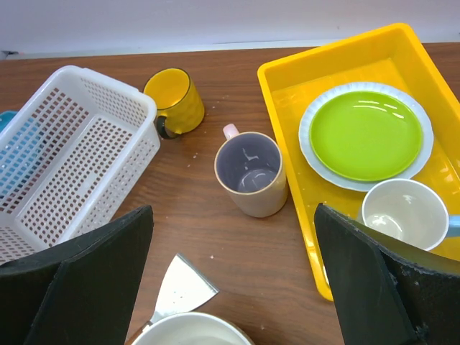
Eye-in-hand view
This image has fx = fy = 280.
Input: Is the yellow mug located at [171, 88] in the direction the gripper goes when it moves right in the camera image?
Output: no
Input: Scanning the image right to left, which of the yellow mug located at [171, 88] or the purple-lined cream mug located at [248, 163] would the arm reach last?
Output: the yellow mug
